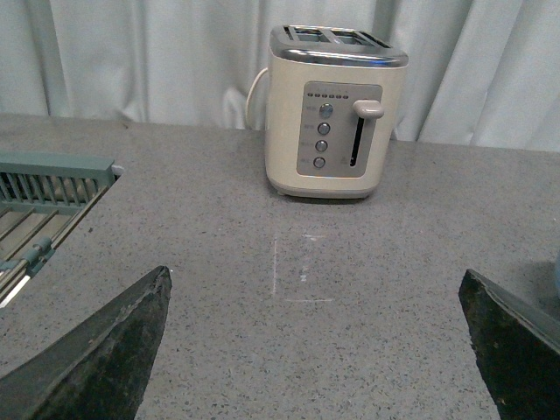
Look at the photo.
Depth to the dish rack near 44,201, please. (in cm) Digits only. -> 54.5
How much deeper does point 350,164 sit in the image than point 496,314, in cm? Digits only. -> 33.7
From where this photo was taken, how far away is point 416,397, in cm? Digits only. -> 24.8
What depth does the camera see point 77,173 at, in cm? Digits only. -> 50.7
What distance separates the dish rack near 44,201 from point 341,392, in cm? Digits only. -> 53.2
